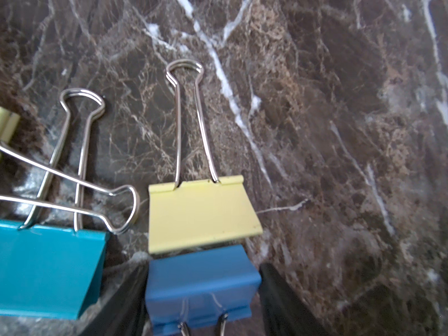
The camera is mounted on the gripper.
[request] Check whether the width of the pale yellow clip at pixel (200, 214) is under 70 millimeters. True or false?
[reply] True
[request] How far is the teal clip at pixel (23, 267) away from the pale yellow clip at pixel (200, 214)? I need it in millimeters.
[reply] They're about 76 millimeters apart.
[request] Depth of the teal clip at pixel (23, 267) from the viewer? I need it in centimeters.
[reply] 7.8 centimeters or so.
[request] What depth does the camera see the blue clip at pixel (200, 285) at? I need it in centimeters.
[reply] Maybe 7.9 centimeters.
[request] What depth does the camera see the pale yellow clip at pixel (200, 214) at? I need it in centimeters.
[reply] Around 9.1 centimeters.
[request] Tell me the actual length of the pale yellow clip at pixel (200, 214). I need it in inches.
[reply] About 2.0 inches, I think.
